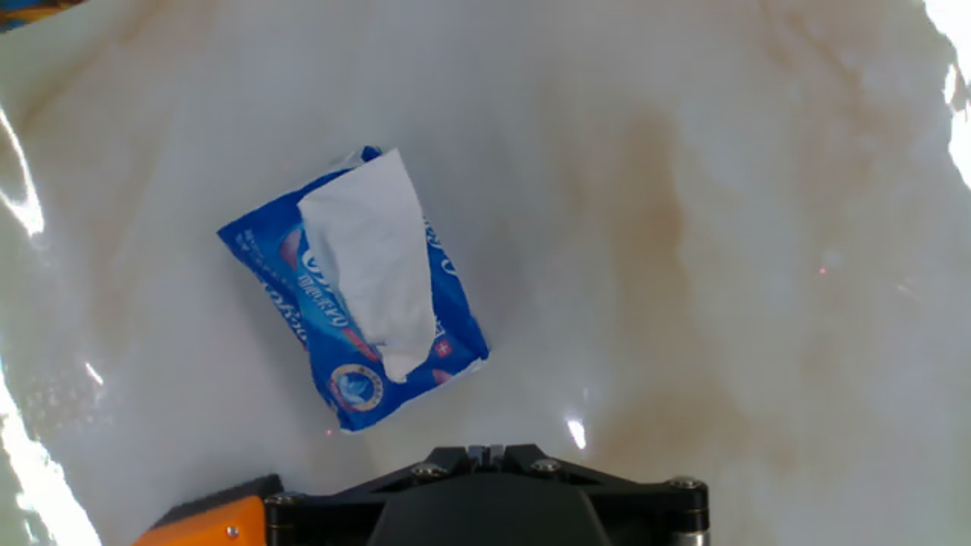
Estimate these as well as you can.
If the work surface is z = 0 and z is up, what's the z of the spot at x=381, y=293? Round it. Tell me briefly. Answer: It's 0.06 m up.
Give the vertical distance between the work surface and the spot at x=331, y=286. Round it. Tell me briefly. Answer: Its height is 0.06 m.
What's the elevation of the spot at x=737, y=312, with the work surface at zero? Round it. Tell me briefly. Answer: It's 0.00 m up.
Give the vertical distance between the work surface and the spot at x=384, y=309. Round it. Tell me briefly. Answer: It's 0.07 m up.
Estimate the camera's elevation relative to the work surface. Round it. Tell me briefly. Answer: The camera is at 0.41 m.
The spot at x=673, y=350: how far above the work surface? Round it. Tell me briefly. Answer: Its height is 0.00 m.
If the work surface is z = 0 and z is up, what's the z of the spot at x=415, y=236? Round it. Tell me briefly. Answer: Its height is 0.05 m.
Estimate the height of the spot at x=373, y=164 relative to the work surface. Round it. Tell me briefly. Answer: Its height is 0.04 m.
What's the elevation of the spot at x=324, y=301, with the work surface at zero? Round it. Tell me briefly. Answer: Its height is 0.06 m.
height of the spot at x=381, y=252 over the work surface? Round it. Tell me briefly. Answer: It's 0.06 m up.
